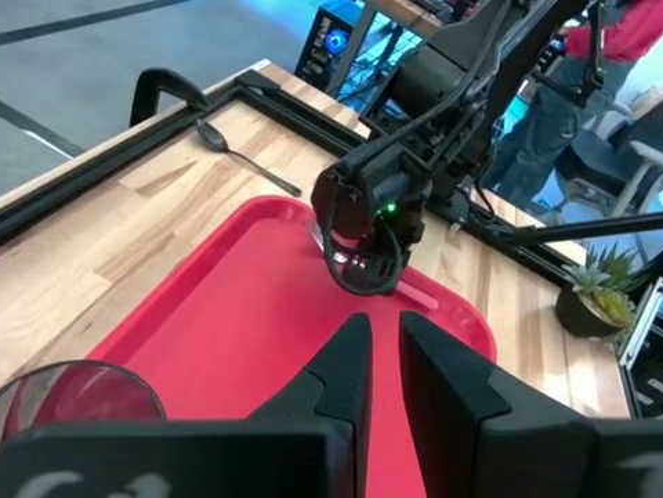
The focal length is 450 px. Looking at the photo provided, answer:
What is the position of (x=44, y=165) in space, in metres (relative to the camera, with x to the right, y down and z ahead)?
(-1.048, -0.306, 1.655)

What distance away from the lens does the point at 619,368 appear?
2.185ft

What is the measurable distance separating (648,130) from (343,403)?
10.026 feet

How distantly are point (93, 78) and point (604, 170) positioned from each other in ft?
8.445

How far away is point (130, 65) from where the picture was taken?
2338 millimetres

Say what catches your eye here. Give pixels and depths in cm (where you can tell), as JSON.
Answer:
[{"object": "black clamp", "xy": [152, 90], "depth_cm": 63.4}, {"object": "spoon", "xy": [213, 136], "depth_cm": 63.1}, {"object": "cup", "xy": [61, 414]}]

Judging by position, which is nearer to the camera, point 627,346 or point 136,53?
point 627,346

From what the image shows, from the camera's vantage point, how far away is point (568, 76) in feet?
6.518

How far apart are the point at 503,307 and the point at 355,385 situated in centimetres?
63.7

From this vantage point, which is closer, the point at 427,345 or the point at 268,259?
the point at 427,345

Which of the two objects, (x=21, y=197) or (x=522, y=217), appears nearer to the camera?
(x=21, y=197)

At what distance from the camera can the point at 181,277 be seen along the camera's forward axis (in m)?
0.435

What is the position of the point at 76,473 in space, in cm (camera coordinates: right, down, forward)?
(-2.1, 1.8, 3.7)

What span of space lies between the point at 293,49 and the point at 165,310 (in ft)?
10.953

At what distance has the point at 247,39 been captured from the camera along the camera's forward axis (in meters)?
3.170

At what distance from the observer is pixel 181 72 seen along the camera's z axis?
2504 millimetres

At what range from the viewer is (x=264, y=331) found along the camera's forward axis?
457 millimetres

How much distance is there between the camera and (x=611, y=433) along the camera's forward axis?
34 millimetres
